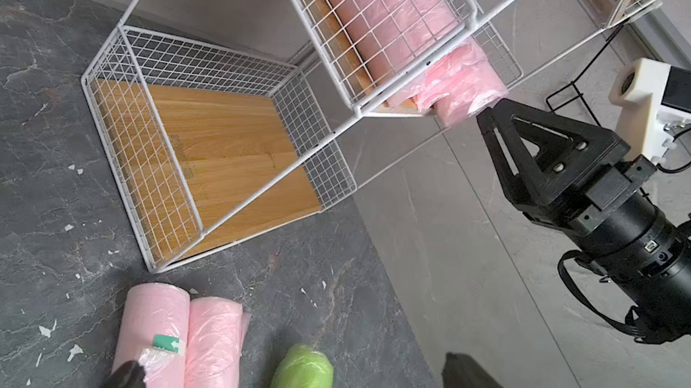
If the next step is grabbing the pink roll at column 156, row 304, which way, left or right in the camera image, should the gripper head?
left
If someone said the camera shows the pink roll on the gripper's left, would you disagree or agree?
agree
